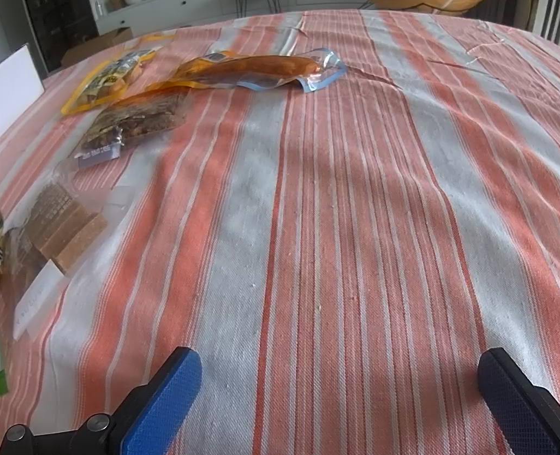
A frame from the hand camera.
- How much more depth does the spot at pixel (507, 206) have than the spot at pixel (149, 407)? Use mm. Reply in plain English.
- 61 millimetres farther.
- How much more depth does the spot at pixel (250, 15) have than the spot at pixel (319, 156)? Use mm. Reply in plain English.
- 2035 millimetres farther.
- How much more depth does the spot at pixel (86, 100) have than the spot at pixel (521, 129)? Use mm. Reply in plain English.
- 114 millimetres farther.
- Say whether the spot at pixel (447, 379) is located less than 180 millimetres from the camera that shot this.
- yes
